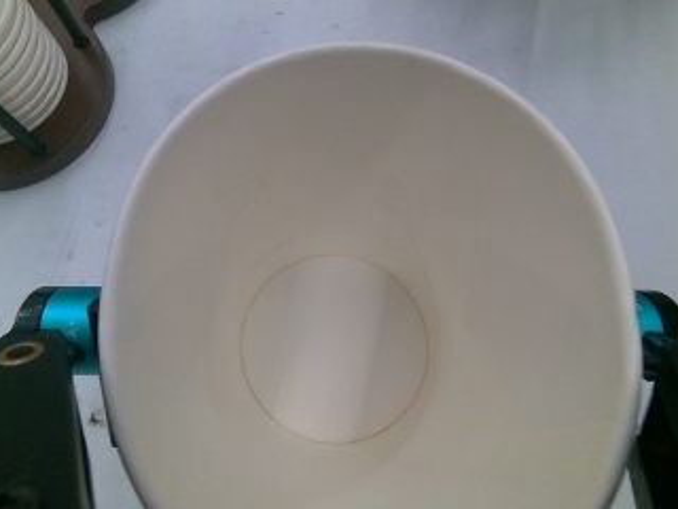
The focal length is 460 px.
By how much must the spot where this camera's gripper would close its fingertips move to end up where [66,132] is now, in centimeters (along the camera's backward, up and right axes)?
(-9.5, 6.6, -13.0)

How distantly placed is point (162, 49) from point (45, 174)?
90mm

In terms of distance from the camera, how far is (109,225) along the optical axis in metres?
0.207

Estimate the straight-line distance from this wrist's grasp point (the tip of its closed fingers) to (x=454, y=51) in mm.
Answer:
183

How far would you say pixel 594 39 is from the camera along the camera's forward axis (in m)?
0.251

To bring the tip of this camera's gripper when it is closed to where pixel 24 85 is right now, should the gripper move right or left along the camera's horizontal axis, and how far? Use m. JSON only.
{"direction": "left", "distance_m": 0.138}

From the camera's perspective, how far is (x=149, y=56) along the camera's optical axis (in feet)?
0.778

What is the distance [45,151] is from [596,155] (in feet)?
0.859

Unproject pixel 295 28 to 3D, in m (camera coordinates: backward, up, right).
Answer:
(-0.246, 0.122, -0.024)

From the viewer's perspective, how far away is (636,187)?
0.225 m

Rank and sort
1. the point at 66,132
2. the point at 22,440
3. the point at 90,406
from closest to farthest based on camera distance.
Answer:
the point at 22,440 → the point at 90,406 → the point at 66,132

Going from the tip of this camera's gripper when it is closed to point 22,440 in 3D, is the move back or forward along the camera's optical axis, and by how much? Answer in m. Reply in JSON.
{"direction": "back", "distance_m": 0.068}

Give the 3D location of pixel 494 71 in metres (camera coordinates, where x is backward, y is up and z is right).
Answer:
(-0.242, 0.094, 0.079)

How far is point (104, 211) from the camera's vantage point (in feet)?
0.685

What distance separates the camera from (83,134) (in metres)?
0.213

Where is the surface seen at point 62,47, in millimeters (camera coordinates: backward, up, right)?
(-223, 107, -142)

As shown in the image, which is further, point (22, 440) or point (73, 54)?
point (73, 54)

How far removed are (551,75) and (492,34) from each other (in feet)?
0.122

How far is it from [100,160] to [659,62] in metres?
0.286

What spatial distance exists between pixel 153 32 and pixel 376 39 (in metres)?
0.121

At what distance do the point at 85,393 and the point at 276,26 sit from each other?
0.676 feet

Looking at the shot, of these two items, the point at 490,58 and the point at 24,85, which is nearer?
the point at 24,85

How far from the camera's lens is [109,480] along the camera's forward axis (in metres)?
0.174

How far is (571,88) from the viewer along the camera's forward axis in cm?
24.1

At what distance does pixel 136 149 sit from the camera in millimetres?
220

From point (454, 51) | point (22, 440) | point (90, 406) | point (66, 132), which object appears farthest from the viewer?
point (454, 51)

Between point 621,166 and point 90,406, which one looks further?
point 621,166
